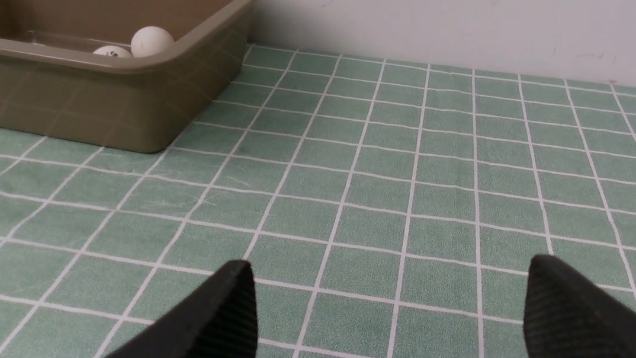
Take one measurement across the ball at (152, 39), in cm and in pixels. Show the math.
Real span ≈ 3.7 cm
Opposite edges: (131, 47), (170, 34)
Span in pixels = sqrt((170 - 131)^2 + (47 - 34)^2) = 41 px
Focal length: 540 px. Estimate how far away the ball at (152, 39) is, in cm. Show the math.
Depth = focal length * real span / span in pixels = 540 * 3.7 / 41 = 48.7 cm
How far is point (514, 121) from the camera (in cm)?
50.2
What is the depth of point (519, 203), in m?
0.399
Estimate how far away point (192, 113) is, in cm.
45.2
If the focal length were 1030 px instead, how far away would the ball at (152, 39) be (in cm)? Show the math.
Depth = focal length * real span / span in pixels = 1030 * 3.7 / 41 = 93.0 cm
